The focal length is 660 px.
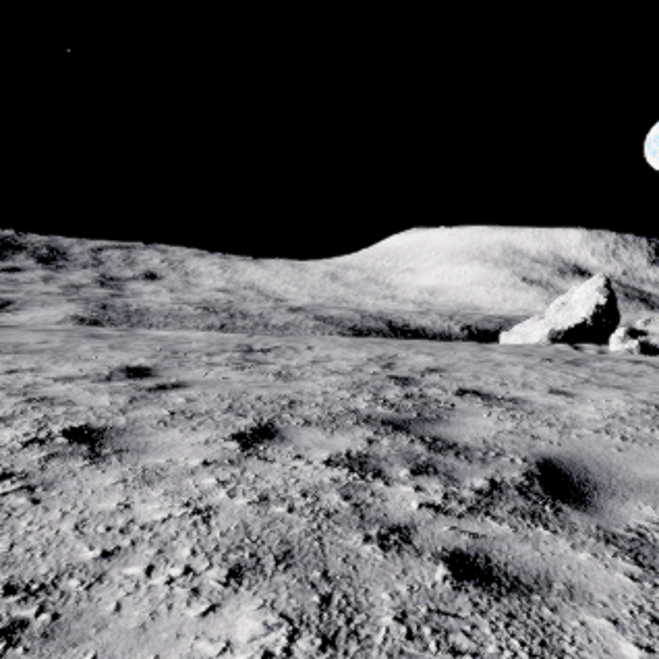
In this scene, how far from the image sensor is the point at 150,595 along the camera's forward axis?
2220 millimetres

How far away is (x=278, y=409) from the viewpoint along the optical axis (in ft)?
18.1

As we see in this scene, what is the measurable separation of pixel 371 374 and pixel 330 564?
6090 millimetres

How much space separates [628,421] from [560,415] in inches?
22.3

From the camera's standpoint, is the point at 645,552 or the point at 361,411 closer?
the point at 645,552

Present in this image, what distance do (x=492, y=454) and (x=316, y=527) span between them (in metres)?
1.77

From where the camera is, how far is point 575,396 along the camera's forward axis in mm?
6949

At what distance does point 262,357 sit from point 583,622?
889cm

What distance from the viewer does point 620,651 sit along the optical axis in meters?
1.88

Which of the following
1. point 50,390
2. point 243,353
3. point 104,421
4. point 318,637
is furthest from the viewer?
point 243,353

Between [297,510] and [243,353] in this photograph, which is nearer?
[297,510]

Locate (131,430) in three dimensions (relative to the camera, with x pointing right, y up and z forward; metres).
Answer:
(-1.25, -0.64, 4.49)

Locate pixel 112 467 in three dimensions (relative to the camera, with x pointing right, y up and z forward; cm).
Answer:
(-109, -70, 361)

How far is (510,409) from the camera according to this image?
6.02 metres

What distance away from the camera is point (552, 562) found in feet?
8.12

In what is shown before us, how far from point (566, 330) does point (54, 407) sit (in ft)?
116

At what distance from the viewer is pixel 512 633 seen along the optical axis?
1.98 meters

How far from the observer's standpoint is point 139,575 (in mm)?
2366

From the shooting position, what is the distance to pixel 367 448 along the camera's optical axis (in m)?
4.24

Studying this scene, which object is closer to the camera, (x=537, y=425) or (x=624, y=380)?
(x=537, y=425)

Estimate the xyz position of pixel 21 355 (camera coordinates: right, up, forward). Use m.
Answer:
(-4.02, -0.32, 9.29)

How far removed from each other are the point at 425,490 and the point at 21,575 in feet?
5.92

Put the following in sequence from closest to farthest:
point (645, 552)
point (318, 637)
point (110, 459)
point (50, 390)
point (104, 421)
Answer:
1. point (318, 637)
2. point (645, 552)
3. point (110, 459)
4. point (104, 421)
5. point (50, 390)
